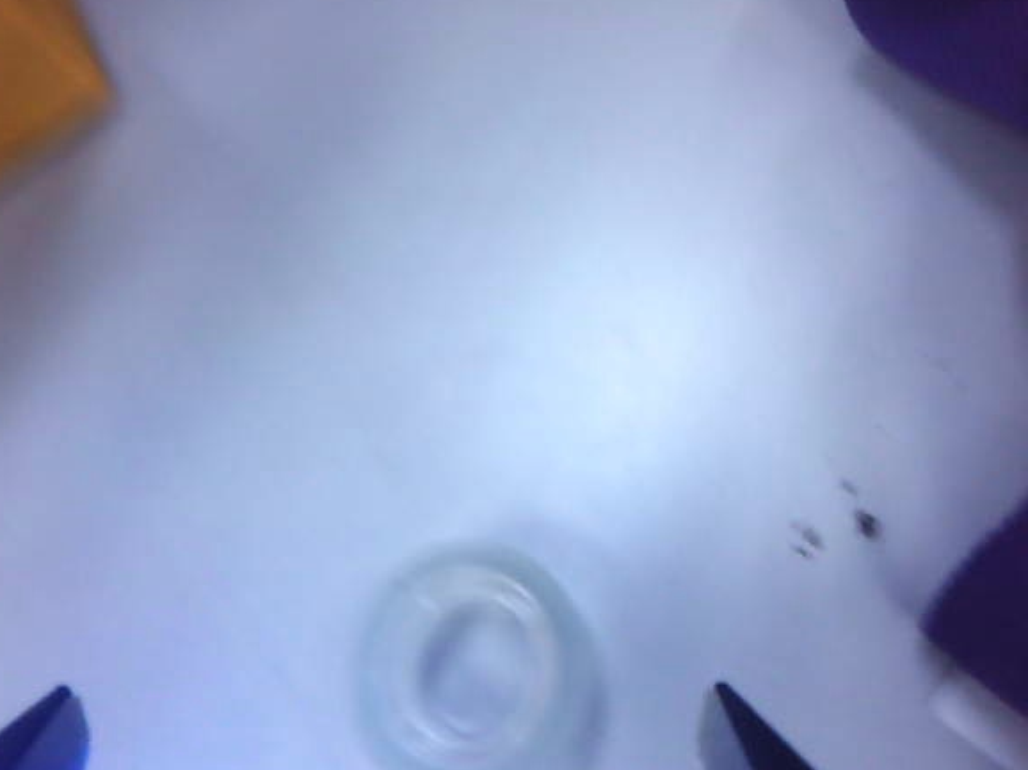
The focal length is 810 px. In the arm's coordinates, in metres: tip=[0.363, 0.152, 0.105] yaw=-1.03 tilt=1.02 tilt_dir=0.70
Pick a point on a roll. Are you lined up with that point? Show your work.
Roll: at (473, 673)
Going straight down, the gripper lands at: (524, 732)
Error right in the picture ≈ -0.011 m
Error up in the picture ≈ 0.011 m
Picture right, in the arm's axes = (cos(yaw), sin(yaw)) = (cos(-1.03), sin(-1.03)) = (0.515, -0.857)
Picture up, in the arm's axes = (-sin(yaw), cos(yaw)) = (0.857, 0.515)
Move = error right × picture right + error up × picture up = -0.011 × (0.515, -0.857) + 0.011 × (0.857, 0.515) = (0.004, 0.015) m
Goal = tip + move = (0.363, 0.152) + (0.004, 0.015) = (0.367, 0.167) m
Distance to move = √(0.004² + 0.015²) = 0.016 m
Lined up (within 0.02 m)? 0.016 < 0.02, so yes
